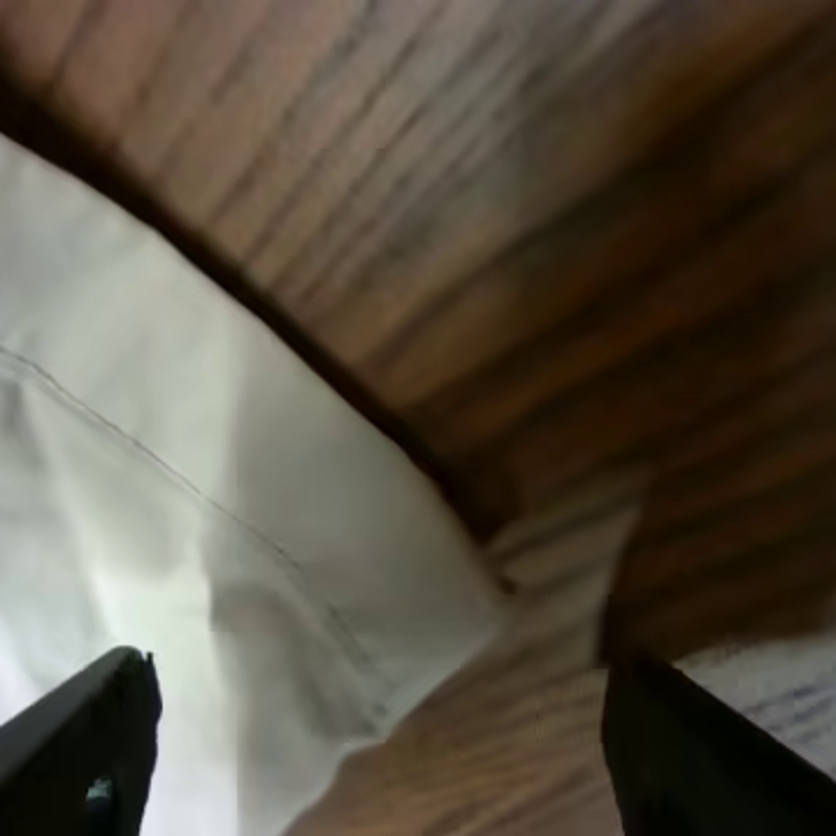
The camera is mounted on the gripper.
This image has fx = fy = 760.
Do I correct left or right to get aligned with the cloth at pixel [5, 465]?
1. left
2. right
1
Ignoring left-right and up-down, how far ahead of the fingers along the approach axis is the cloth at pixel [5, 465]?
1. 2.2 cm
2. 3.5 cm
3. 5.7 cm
2
